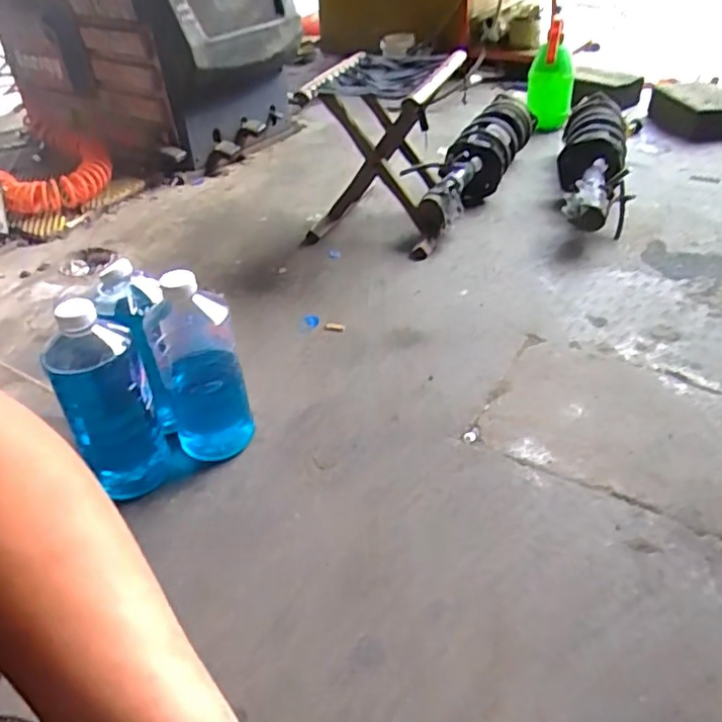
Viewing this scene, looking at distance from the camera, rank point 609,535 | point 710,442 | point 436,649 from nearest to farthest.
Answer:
point 436,649 → point 609,535 → point 710,442

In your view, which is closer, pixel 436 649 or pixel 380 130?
pixel 436 649

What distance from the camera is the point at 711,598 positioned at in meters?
0.632

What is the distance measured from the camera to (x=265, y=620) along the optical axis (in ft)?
2.043

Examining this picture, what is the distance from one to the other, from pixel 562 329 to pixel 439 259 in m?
0.279

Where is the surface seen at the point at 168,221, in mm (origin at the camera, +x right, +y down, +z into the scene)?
(-421, -304, 1327)

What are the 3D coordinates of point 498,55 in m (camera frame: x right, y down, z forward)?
(0.458, -1.022, 2.031)

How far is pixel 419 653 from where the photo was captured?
1.920 feet

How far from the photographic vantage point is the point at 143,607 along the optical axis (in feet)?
0.936

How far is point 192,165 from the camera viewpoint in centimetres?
148.2

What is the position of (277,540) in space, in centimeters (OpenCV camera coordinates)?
(-9.5, 20.5, 69.5)

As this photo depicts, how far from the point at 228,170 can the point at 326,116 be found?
0.340m

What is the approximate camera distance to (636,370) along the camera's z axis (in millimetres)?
910

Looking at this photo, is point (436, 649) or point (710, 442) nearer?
point (436, 649)

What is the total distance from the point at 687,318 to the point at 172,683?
1003 millimetres

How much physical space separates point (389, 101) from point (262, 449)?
677 millimetres

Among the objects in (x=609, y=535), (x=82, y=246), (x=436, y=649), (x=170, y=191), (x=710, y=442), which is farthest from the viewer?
(x=170, y=191)

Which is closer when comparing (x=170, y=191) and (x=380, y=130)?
(x=380, y=130)

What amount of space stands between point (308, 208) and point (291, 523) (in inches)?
32.44

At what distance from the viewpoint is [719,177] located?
145.2 cm

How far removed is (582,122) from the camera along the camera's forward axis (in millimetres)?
1468

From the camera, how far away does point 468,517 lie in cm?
70.9

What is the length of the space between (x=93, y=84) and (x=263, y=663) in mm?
1541
